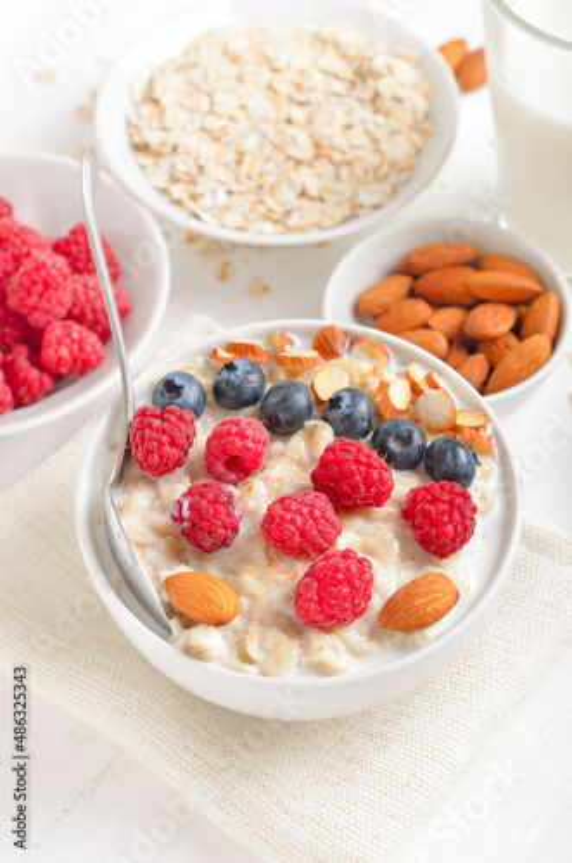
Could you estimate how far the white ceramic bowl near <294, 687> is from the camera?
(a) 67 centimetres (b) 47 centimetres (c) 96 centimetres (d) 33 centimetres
b
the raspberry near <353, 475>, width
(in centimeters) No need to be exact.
2 centimetres
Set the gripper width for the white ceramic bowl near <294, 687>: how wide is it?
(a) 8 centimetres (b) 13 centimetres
b
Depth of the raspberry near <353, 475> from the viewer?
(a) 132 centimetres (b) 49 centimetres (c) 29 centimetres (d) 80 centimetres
b
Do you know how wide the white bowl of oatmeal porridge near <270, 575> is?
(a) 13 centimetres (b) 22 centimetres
a
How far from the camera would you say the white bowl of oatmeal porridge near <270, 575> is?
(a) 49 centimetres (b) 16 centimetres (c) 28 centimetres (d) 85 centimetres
a
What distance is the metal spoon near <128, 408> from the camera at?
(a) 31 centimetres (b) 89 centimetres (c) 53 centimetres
c
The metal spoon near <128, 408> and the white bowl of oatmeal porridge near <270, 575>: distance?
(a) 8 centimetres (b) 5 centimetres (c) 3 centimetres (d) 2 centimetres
a
